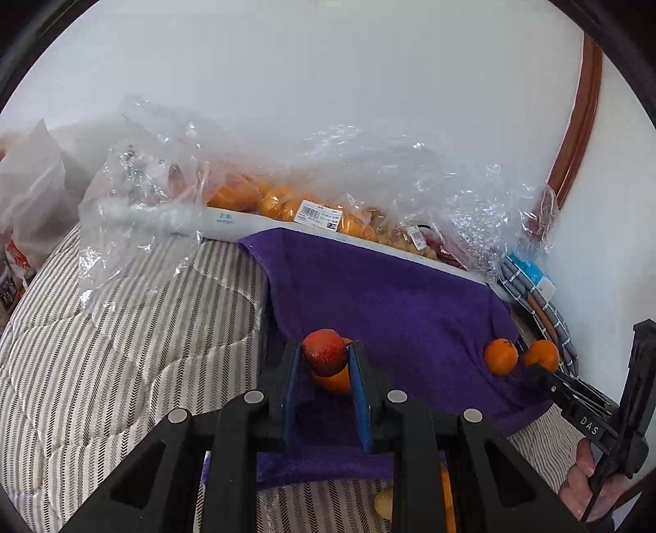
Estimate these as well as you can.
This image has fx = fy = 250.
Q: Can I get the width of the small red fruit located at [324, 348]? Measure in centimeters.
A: 1.9 centimeters
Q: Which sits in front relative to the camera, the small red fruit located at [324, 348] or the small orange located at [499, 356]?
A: the small red fruit
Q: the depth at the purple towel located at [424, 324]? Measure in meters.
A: 0.258 meters
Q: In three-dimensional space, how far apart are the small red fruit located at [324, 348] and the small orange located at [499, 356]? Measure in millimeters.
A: 220 millimeters
